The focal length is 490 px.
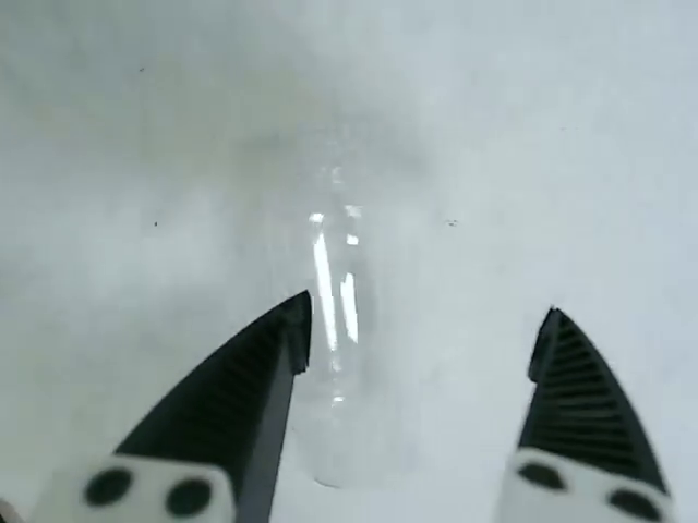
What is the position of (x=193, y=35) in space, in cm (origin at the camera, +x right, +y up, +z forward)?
(-4.6, 6.4, 13.8)

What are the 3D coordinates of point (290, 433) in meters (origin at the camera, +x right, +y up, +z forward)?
(-0.026, -0.066, 0.189)

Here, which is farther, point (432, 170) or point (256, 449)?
point (432, 170)

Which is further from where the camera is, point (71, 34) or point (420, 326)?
point (420, 326)

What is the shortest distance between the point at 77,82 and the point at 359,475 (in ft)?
0.557

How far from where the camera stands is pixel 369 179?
0.515 feet

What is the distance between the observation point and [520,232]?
16.8 centimetres

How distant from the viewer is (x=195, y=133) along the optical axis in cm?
14.7

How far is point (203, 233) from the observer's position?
0.158m

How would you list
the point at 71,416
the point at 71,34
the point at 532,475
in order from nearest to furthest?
1. the point at 532,475
2. the point at 71,34
3. the point at 71,416

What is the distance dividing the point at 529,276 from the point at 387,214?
5.6cm

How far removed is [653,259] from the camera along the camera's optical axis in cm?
17.7

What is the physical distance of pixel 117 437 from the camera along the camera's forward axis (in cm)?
18.3

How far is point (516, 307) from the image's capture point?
178mm

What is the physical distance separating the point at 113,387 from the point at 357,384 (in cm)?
8.6

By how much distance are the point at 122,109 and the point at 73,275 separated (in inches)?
2.21

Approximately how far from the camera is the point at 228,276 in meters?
0.164
